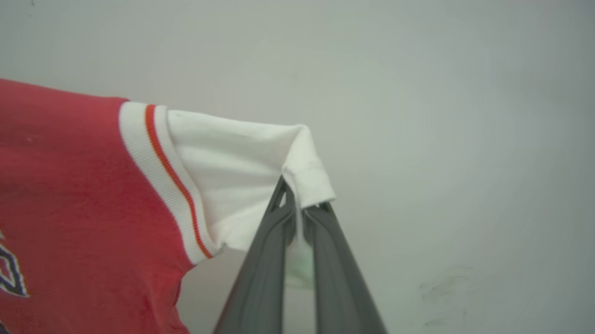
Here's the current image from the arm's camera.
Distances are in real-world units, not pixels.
Q: If I drew a straight line from the spot at pixel (384, 188) to the spot at pixel (349, 21), how long would it be? Tell me briefly.
A: Approximately 24.9 centimeters.
Q: camera to the spot at pixel (341, 129) distance pls
Tell me briefly.
A: 33.4 centimeters.
Q: What is the depth value of the spot at pixel (349, 21)? Answer in a sentence.
A: The depth is 29.4 centimeters.
Q: Report the depth value at the spot at pixel (478, 117). Tell me briefly.
A: Close to 33.4 centimeters.
Q: What's the z-distance of the spot at pixel (433, 150) from the camera? Tell me briefly.
A: 34.9 centimeters.
